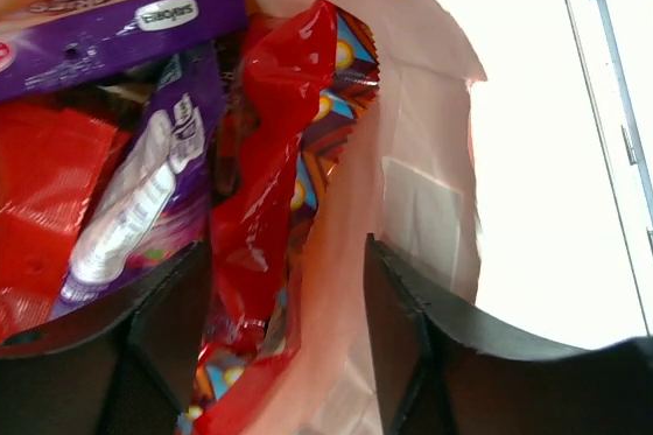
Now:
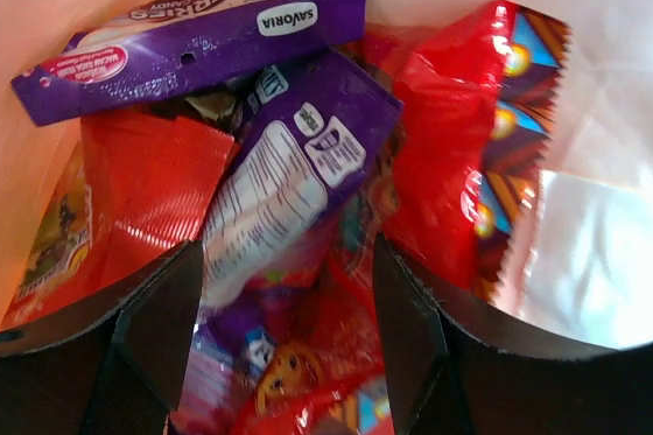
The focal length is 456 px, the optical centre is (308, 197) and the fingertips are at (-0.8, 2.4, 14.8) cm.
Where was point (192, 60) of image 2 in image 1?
[76, 54]
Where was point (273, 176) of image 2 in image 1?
[146, 163]
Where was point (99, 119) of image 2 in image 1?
out of view
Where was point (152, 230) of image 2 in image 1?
[41, 215]
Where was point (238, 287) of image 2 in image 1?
[118, 265]
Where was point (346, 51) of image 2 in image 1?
[224, 43]
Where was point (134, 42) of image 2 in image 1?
[19, 38]
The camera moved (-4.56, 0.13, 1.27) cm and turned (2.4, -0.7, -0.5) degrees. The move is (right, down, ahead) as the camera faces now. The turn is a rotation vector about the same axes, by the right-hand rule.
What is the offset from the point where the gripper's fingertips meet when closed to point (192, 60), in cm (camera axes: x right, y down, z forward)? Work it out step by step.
Same point in image 1: (76, 54)
Lens distortion: small
Corrected for the turn = (76, 54) rotated by (-2.4, 0.7, 0.5) degrees = (87, 74)
Disparity in x = 87 - 192 = -105 px
Pixels from centre = 87 - 308 = -221 px
Depth = (focal length * move right - pixels from centre * move ahead) / disparity = (456 * (-4.56) - (-221) * 1.27) / (-105) = (-2079.36 - (-280.67)) / (-105) = -1798.69 / (-105) = 17.1 cm
Right of the camera = (x - centre x) * depth / focal length = (192 - 308) * 17.1 / 456 = -4.4 cm
Down from the camera = (y - centre y) * depth / focal length = (60 - 197) * 17.1 / 456 = -5.1 cm
Offset = (right, down, depth) - fingertips = (-4.4, -5.1, 17.1) - (-0.8, 2.4, 14.8) = (-3.6, -7.5, 2.3) cm
Is that point where the fingertips would close? no
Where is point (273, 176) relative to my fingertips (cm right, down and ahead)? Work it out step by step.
Same point in image 1: (146, 163)
Lens distortion: small
Corrected for the turn = (146, 163) rotated by (-2.4, 0.7, 0.5) degrees = (153, 181)
Disparity in x = 153 - 273 = -120 px
Pixels from centre = 153 - 308 = -155 px
Depth = (focal length * move right - pixels from centre * move ahead) / disparity = (456 * (-4.56) - (-155) * 1.27) / (-120) = (-2079.36 - (-196.85)) / (-120) = -1882.51 / (-120) = 15.7 cm
Right of the camera = (x - centre x) * depth / focal length = (273 - 308) * 15.7 / 456 = -1.2 cm
Down from the camera = (y - centre y) * depth / focal length = (176 - 197) * 15.7 / 456 = -0.7 cm
Offset = (right, down, depth) - fingertips = (-1.2, -0.7, 15.7) - (-0.8, 2.4, 14.8) = (-0.4, -3.1, 0.9) cm
Is that point where the fingertips would close? no
